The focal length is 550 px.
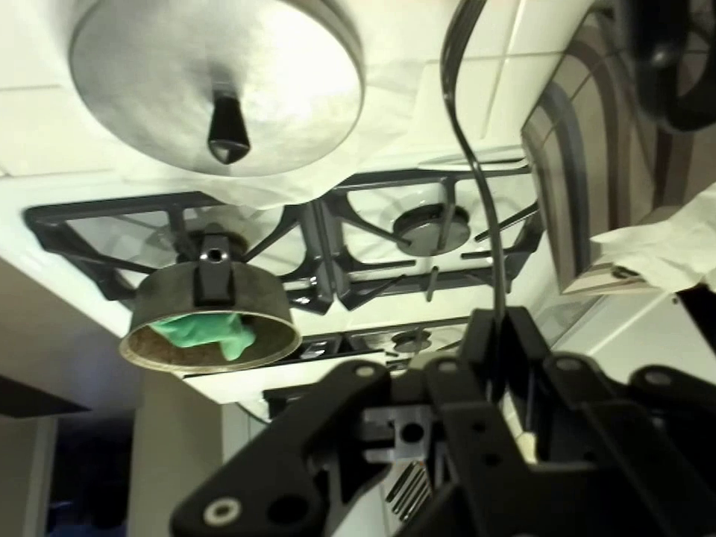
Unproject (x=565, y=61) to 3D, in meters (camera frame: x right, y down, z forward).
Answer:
(0.131, -0.130, 0.337)

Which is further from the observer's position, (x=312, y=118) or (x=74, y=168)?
(x=74, y=168)

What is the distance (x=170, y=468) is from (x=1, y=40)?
2599 mm

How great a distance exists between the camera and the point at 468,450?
0.287 feet

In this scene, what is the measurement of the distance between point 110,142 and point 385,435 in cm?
34.1

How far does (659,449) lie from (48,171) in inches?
17.25

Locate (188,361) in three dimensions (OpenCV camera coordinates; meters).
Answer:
(-0.177, 0.098, 0.591)

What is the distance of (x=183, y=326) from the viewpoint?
0.518m

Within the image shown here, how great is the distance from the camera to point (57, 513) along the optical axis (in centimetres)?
524.2

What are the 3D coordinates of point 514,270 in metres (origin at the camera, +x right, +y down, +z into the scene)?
(0.184, 0.002, 0.631)

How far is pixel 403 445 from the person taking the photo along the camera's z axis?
0.121m

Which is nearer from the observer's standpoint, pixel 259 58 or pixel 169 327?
pixel 259 58

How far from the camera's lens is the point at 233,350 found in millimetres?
571

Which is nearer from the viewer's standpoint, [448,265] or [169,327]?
[169,327]

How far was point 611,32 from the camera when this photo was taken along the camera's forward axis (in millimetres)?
287

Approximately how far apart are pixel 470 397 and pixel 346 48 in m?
0.242

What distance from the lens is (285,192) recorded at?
1.385 ft

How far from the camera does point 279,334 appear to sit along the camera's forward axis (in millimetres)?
590

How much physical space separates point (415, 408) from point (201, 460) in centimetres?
273.4

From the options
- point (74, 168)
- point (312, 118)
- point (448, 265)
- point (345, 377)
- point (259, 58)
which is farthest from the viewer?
point (448, 265)

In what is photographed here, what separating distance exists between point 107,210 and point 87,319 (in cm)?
287.1

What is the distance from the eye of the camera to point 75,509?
5259mm

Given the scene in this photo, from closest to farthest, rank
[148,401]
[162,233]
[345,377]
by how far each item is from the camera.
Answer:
[345,377] < [162,233] < [148,401]
